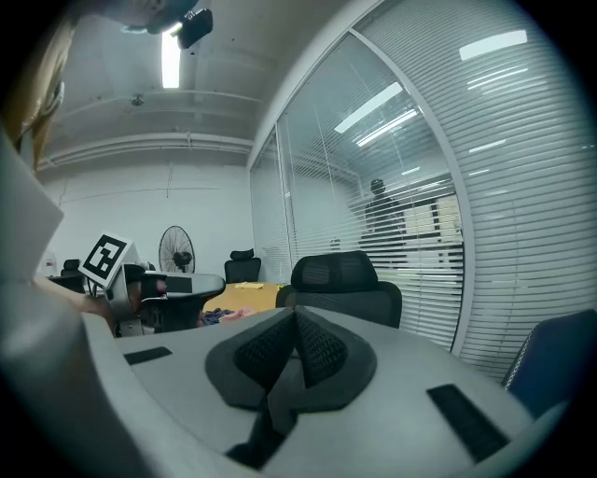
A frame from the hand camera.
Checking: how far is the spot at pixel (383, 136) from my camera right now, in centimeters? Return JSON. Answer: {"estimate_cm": 46.8}
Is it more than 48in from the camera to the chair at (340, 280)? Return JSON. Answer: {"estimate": false}
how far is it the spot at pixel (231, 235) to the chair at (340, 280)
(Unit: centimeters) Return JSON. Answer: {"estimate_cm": 190.7}
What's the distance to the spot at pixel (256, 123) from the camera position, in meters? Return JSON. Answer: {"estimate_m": 1.752}
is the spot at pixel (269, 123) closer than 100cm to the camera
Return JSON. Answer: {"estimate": false}
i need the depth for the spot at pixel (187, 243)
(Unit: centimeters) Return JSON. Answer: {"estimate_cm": 144.5}
